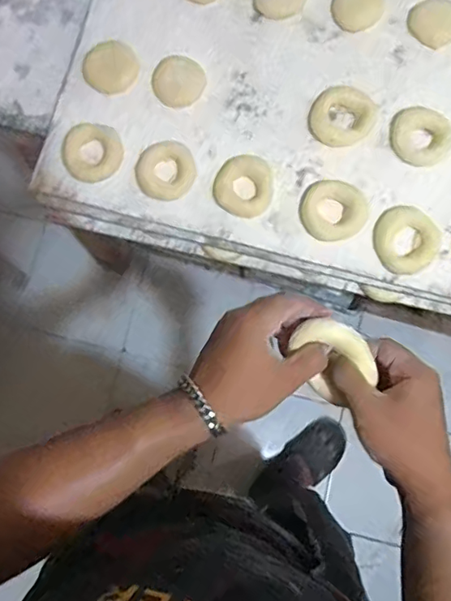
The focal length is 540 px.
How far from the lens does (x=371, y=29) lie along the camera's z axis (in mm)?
702

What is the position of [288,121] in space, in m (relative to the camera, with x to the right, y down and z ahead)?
(0.076, -0.221, 0.674)

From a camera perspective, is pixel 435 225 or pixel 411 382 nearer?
pixel 411 382

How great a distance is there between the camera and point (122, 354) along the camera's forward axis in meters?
1.463

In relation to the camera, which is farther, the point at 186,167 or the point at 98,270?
the point at 98,270

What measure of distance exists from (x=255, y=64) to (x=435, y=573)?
578 mm

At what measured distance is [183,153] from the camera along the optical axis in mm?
650

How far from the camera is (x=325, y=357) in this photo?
0.438 metres

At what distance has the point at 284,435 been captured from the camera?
1.435 metres

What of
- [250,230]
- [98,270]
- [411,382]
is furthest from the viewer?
[98,270]

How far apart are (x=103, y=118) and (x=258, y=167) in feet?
0.650

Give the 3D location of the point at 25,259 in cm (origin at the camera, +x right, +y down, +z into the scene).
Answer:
(-58.4, -12.1, 153.3)

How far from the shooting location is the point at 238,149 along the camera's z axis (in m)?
0.660

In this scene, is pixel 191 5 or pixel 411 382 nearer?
pixel 411 382

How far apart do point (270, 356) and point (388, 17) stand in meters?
0.518

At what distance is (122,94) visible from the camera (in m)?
0.663

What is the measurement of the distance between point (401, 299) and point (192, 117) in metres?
0.343

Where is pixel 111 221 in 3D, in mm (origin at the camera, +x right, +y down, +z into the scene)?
(-142, -98, 660)

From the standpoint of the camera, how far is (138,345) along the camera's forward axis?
1.472 m

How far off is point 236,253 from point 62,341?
885 millimetres

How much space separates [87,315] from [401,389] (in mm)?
1122

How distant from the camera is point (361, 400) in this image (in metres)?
0.427

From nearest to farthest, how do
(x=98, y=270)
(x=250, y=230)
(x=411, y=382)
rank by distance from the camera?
(x=411, y=382), (x=250, y=230), (x=98, y=270)
